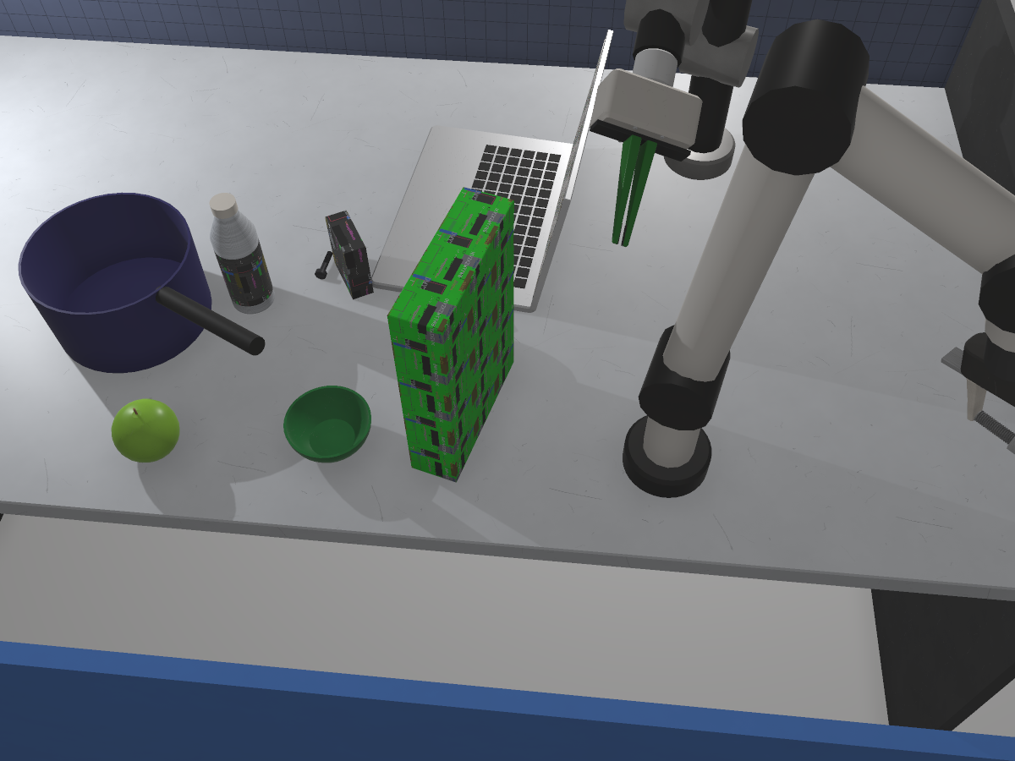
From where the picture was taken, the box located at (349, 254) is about 3.9 ft away.
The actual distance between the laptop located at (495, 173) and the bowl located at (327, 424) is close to 1.5 ft.
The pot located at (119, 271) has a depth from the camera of 4.2 ft.
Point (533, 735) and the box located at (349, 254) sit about 2.0 ft from each other.
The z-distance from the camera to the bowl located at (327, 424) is 3.8 ft.
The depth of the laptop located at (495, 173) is 4.6 ft.
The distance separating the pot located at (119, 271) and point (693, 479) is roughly 2.6 ft.
